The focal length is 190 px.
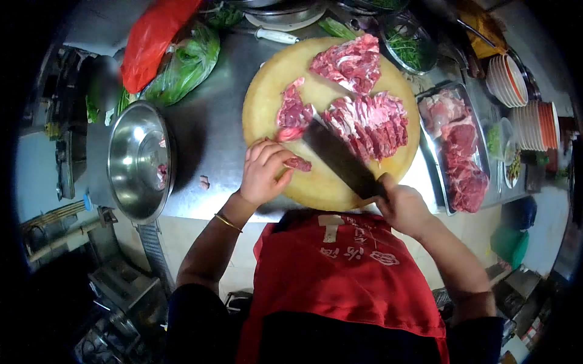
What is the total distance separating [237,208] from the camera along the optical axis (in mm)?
346

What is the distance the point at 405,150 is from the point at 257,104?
0.352 m

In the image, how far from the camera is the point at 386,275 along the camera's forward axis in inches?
7.72

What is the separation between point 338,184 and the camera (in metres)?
0.400

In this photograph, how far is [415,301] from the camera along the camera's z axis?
154 millimetres

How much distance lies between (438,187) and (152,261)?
7.266 feet

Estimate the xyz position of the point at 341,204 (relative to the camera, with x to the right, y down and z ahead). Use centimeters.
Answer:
(9.0, 5.2, 40.8)

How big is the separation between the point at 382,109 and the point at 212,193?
47.2cm

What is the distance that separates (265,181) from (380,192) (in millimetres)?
216

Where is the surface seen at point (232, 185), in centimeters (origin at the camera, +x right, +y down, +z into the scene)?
(-17.9, 1.3, 46.2)

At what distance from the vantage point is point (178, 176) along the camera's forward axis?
459 mm

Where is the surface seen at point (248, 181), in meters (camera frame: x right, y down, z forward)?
(-0.102, 0.001, 0.354)

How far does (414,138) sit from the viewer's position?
1.241 feet

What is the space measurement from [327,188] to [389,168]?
153 millimetres

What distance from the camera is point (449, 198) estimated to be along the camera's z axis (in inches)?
16.16

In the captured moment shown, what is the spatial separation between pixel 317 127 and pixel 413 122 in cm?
23.6

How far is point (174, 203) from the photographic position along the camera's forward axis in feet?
1.581

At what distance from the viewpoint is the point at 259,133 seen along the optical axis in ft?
1.260
